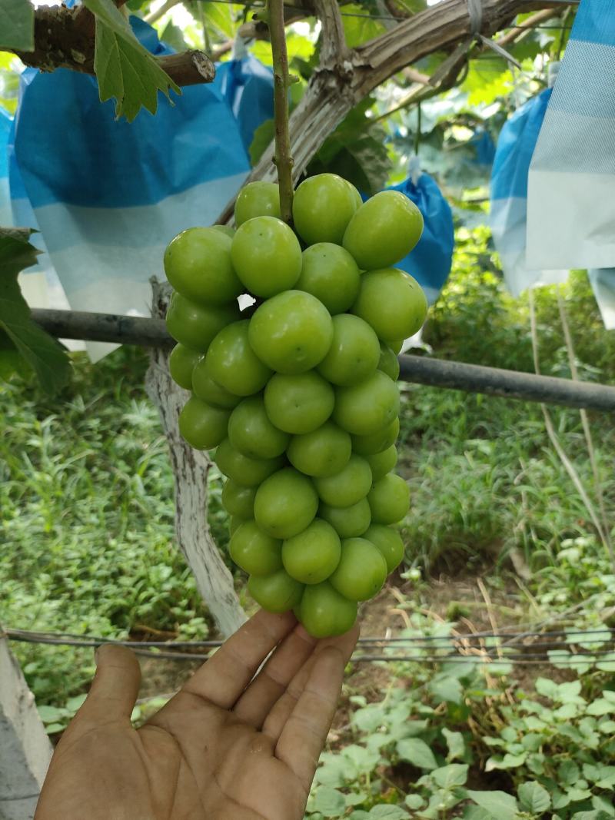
Q: The green grape at 291,332 to pixel 536,386, how far, in metres? Reply in plain English.
A: The green grape at 291,332 and pixel 536,386 are 0.25 m apart.
Q: the depth at the green leaf at 127,74, in metres? Reply in plain English.
A: The z-distance from the camera to the green leaf at 127,74 is 0.42 m.
Q: What's the distance between the green leaf at 127,74 and the bunch of green grapes at 303,387, in metres? Reply in plain English.
A: The 3D distance between the green leaf at 127,74 and the bunch of green grapes at 303,387 comes to 0.16 m.
Q: I'd like the distance from the camera to the green grape at 291,332. Measure in metres. Reply in plain English.
A: Measured from the camera, the green grape at 291,332 is 0.37 m away.
Q: depth check: the bunch of green grapes at 303,387 beyond pixel 18,253? Yes or no?
A: no
